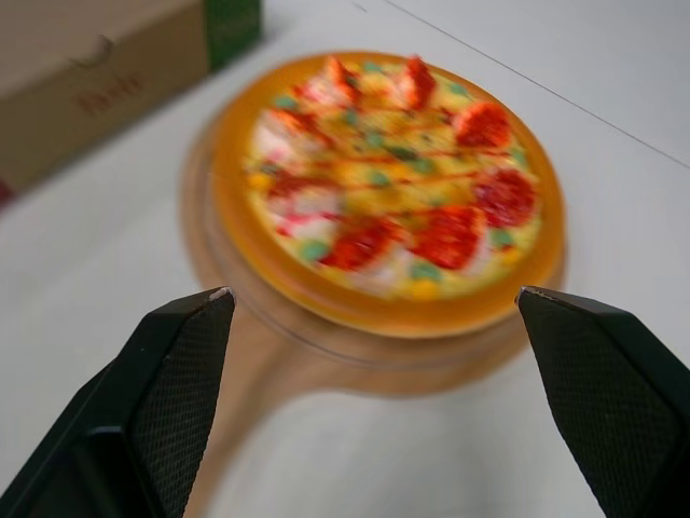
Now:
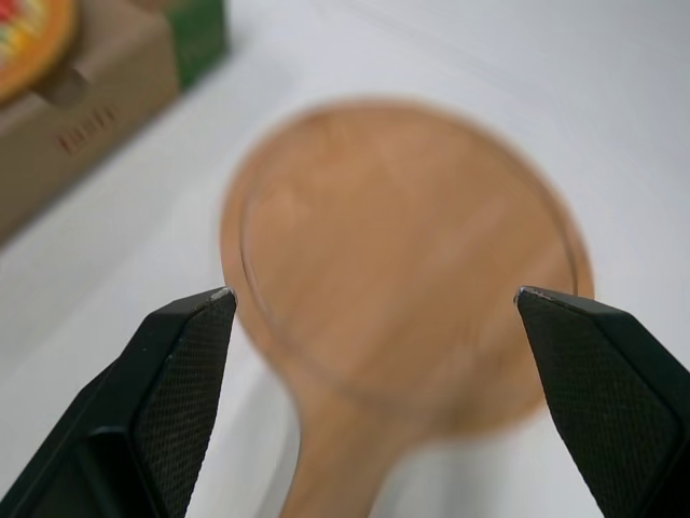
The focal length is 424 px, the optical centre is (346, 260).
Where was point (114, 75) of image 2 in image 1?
[143, 45]
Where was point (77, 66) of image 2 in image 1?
[104, 32]
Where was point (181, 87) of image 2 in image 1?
[212, 69]
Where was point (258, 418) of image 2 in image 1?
hidden
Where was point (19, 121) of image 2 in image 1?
[43, 77]
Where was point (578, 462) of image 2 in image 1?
on the gripper
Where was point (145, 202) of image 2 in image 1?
[154, 172]
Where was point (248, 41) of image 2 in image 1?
[284, 30]
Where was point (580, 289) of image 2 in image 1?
hidden
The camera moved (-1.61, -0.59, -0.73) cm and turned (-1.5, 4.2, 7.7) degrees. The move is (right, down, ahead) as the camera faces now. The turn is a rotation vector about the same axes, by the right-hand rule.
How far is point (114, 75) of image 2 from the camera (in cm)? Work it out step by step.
Same point in image 1: (143, 45)
Lens distortion: small
Corrected for the turn = (143, 45) rotated by (1.5, -4.2, -7.7) degrees = (71, 55)
Disparity in x = 71 - 114 = -43 px
Pixels from centre = 71 - 346 = -275 px
Depth = (focal length * move right - pixels from centre * move ahead) / disparity = (424 * (-1.61) - (-275) * (-0.73)) / (-43) = (-682.64 - 200.75) / (-43) = -883.39 / (-43) = 20.5 cm
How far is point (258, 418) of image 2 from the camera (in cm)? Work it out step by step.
Same point in image 1: hidden, so can't triangulate
Depth ≈ 16.9 cm
